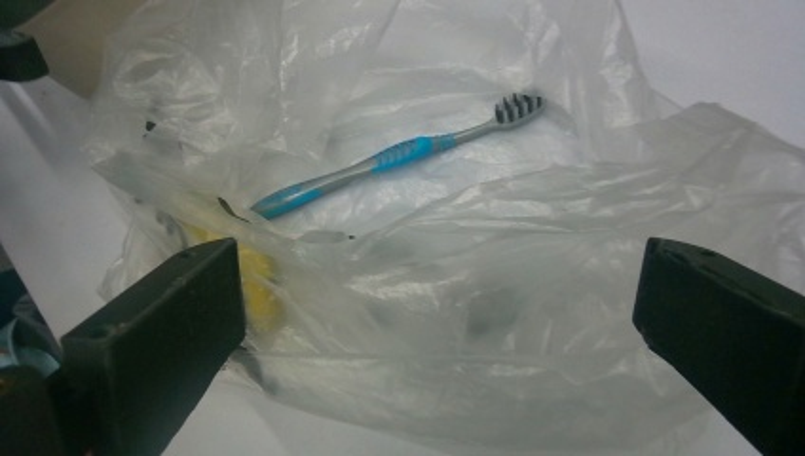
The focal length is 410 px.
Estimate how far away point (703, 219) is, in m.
0.19
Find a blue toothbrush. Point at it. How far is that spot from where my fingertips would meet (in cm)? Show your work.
Where the fingertips would meet: pixel (434, 251), depth ≈ 11.2 cm
Blue toothbrush: pixel (399, 158), depth ≈ 23.5 cm
Forward = object depth − fingertip depth = 23.5 − 11.2 = 12.3 cm
Right of the fingertips ≈ -1.0 cm
Down from the fingertips ≈ -4.6 cm
Distance = √(forward² + right² + down²) = √(12.3² + (-1.0)² + (-4.6)²) = 13.2 cm
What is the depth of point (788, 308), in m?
0.06
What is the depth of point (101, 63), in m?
0.28
